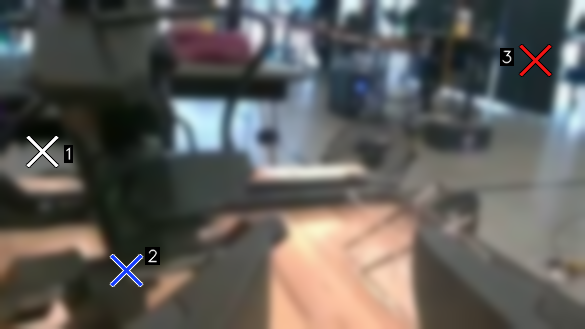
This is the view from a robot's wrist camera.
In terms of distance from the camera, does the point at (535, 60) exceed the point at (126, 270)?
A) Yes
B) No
A
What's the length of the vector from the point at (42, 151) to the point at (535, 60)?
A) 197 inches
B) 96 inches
A
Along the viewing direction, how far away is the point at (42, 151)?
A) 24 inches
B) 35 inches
B
